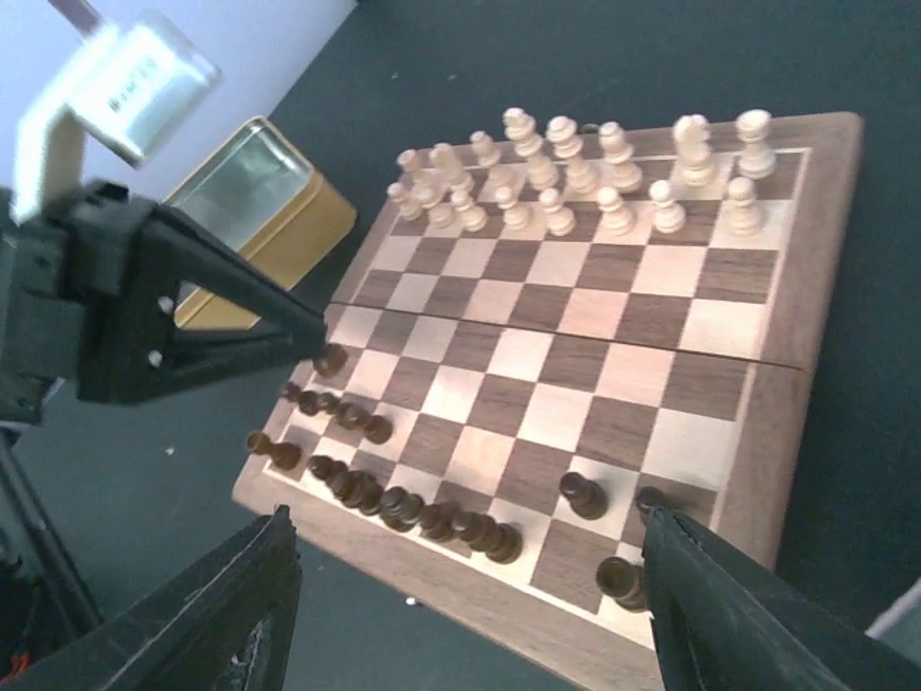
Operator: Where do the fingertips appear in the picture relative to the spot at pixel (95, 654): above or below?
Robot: Above
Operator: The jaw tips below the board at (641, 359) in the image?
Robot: Yes
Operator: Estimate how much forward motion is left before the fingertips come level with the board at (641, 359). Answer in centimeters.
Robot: 16.2 centimeters
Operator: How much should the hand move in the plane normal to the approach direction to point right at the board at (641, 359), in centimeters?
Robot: Right by 8.0 centimeters / down by 4.7 centimeters
